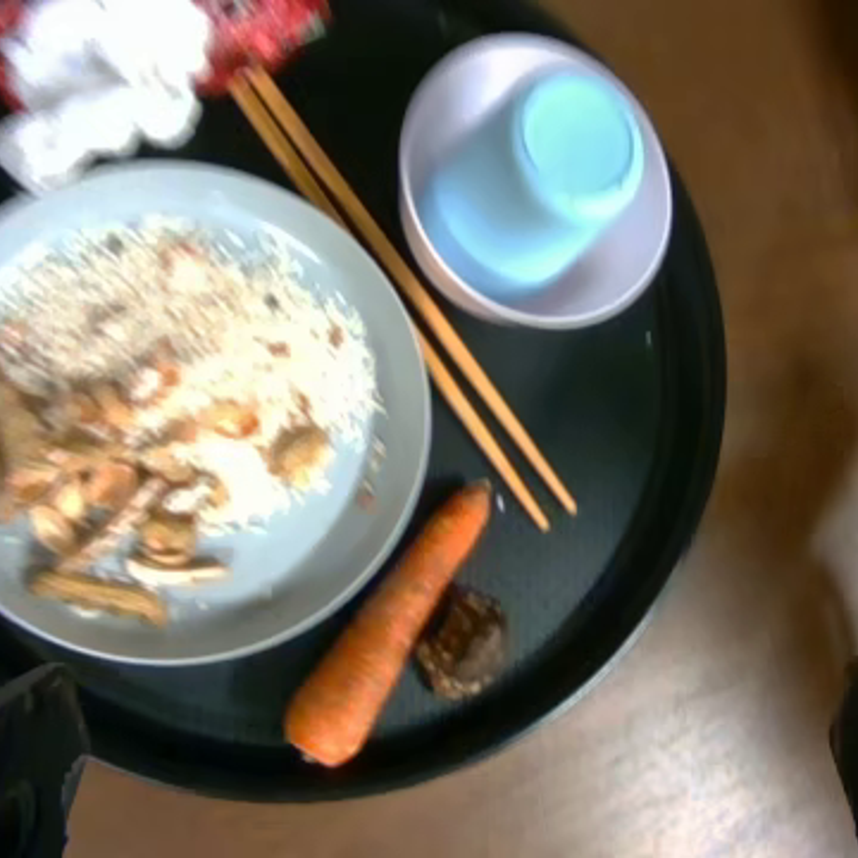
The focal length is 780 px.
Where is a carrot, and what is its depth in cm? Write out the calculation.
Pixel: (349, 687)
Edge pixels: (305, 754), (486, 483)
Span in the image = sqrt((486 - 305)**2 + (754 - 483)**2) = 326 px
Physical span ~ 12.8 cm
Distance = focal length * physical span / span in the image = 780 * 12.8 / 326 = 30.6 cm
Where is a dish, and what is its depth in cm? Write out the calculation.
Pixel: (301, 556)
Edge pixels: (76, 184), (244, 653)
Span in the image = sqrt((244 - 76)**2 + (653 - 184)**2) = 498 px
Physical span ~ 18.5 cm
Distance = focal length * physical span / span in the image = 780 * 18.5 / 498 = 29.0 cm
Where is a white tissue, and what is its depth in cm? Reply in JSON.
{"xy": [106, 58], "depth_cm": 28.3}
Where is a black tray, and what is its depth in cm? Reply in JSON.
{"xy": [613, 389], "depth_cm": 37.4}
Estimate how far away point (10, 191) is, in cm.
29.2
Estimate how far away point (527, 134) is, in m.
0.269
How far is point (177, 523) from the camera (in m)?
0.291
